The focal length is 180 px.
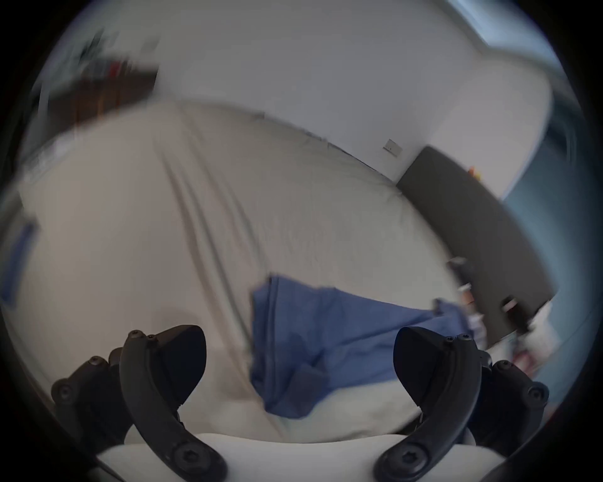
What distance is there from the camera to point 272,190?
1.176 feet

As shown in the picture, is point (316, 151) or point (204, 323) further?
point (316, 151)

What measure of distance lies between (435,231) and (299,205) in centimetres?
109.2

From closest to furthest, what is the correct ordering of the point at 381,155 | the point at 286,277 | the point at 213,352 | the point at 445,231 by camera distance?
the point at 213,352 → the point at 286,277 → the point at 445,231 → the point at 381,155

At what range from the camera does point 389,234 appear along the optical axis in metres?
0.543

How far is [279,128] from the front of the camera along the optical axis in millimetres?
744

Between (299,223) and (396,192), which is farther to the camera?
(396,192)

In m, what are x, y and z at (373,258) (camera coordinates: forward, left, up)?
(0.397, -0.167, -0.038)

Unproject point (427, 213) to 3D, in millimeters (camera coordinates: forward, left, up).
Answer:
(1075, -903, 202)

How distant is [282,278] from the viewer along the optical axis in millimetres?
225

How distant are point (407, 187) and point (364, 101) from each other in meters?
0.774

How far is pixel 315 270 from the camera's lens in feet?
0.908

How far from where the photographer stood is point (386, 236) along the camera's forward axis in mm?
518

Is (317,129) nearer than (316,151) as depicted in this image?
No

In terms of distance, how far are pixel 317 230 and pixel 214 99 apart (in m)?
1.029

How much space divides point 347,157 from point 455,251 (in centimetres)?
88.5

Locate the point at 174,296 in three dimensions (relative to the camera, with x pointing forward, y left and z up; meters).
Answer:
(0.146, 0.129, -0.055)

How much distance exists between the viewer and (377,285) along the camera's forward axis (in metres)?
0.341

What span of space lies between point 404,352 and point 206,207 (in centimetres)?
28.2

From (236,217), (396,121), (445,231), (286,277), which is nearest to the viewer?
(286,277)

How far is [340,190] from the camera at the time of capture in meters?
0.552

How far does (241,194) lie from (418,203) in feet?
4.399

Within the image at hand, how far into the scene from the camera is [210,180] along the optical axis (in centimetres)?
28.5
